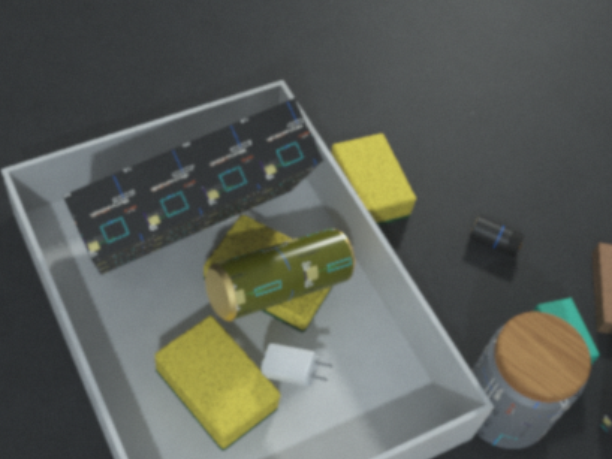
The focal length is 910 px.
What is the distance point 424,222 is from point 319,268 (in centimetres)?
18.6

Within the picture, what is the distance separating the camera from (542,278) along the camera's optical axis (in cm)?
93.8

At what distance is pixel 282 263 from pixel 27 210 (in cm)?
28.7

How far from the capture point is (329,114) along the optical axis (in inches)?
40.54

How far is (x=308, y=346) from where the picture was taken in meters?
0.863

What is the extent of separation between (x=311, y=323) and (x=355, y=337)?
44 mm

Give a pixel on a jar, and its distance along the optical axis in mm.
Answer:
(530, 377), 741 mm

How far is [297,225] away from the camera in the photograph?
938mm

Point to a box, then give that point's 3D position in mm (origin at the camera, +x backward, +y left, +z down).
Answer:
(193, 186), at (-743, 92, -36)

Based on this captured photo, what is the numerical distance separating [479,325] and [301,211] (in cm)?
21.5

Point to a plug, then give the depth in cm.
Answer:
(292,365), 78.3 cm

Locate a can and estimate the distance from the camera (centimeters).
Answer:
[279, 274], 79.8 centimeters

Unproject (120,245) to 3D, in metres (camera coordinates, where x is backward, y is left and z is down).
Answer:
(-0.727, 0.150, 0.013)

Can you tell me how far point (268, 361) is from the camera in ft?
2.603

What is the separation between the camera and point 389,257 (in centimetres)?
84.7

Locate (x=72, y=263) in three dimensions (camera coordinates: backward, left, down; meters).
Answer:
(-0.884, 0.230, 0.034)

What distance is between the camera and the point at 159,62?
3.433ft

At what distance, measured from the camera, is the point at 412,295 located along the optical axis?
831 millimetres
